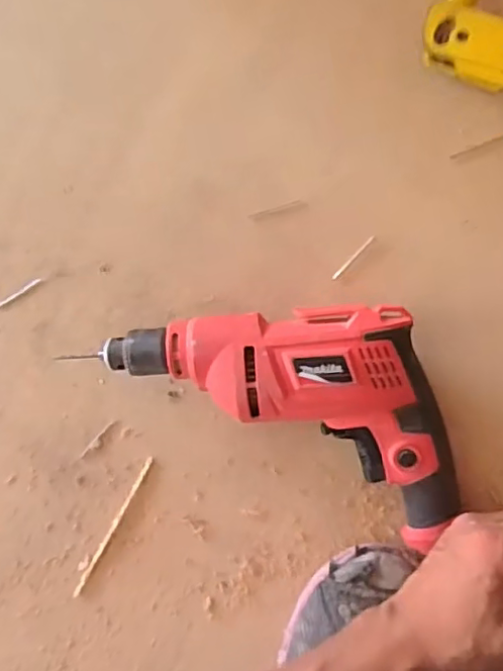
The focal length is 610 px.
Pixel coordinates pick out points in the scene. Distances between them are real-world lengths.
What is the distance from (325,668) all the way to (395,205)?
0.303 meters

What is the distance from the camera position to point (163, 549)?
48.8 centimetres

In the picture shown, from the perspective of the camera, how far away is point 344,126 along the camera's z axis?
1.439 ft

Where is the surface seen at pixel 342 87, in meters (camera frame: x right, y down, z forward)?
(0.067, -0.181, 0.435)

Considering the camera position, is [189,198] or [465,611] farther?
[189,198]

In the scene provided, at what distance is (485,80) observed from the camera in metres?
0.404

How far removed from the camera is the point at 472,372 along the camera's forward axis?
443 mm

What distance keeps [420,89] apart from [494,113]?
54mm

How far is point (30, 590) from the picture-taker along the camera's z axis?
1.654 ft

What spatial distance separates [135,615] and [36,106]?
1.338ft

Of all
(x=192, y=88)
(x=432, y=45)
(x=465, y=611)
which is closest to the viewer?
(x=465, y=611)

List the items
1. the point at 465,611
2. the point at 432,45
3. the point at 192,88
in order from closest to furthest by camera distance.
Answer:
the point at 465,611
the point at 432,45
the point at 192,88

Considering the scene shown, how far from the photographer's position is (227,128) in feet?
1.483

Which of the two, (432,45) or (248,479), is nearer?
(432,45)

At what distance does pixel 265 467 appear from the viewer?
0.474 meters

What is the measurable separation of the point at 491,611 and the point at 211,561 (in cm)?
21.1

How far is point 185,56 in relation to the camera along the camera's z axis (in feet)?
1.479

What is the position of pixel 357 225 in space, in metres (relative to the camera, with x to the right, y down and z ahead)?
(0.078, -0.081, 0.446)

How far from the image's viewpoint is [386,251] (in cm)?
44.2

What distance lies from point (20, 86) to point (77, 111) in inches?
1.90

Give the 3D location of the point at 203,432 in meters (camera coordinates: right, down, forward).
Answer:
(-0.037, 0.073, 0.472)
